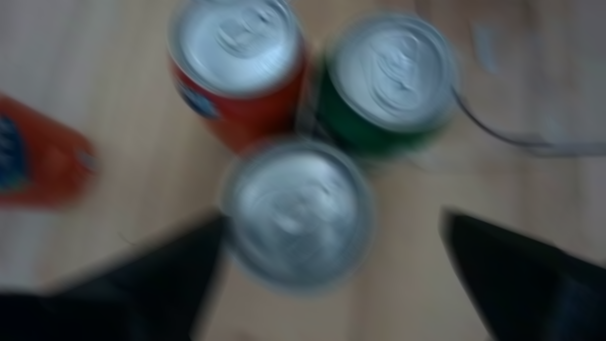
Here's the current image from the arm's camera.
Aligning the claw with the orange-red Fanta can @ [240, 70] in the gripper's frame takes 0.036 m left and 0.052 m up.
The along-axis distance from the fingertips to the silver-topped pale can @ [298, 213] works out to 0.007 m.
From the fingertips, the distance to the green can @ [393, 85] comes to 0.062 m.
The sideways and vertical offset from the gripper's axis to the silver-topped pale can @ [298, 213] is 0.012 m left and 0.002 m up.
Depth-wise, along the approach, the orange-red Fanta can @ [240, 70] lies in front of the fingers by 0.035 m.
